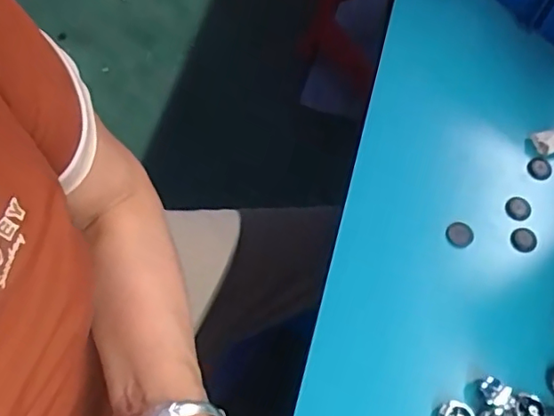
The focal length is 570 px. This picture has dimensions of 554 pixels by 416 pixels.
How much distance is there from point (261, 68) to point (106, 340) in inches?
44.64

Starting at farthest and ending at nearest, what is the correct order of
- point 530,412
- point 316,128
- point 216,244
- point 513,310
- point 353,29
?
point 316,128 → point 353,29 → point 216,244 → point 513,310 → point 530,412

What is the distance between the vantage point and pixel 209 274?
0.600 meters

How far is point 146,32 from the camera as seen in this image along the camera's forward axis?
140.4 centimetres

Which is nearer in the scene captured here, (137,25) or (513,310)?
(513,310)

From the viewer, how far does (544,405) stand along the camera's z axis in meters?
0.411

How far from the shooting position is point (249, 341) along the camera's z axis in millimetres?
671

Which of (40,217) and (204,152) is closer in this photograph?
(40,217)

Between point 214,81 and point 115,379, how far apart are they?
1194mm

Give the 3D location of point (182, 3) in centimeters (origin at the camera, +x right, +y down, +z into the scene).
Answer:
(-23.8, -51.9, 144.4)

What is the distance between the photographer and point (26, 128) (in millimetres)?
284

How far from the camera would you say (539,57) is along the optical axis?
54.6 centimetres

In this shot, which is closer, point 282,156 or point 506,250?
point 506,250

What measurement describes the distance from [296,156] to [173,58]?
385 mm

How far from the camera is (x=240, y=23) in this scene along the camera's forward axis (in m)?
1.430

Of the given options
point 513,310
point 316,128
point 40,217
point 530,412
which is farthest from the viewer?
point 316,128

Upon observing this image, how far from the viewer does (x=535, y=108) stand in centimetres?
52.7

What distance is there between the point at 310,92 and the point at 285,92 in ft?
0.223

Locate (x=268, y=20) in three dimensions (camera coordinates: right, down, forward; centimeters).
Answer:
(-2.2, -46.3, 141.0)

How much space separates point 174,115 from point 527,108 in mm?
1118

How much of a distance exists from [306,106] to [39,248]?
1146mm

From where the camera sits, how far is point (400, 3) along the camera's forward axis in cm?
55.1

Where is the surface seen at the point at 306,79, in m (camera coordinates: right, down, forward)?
(0.071, -0.310, 1.377)
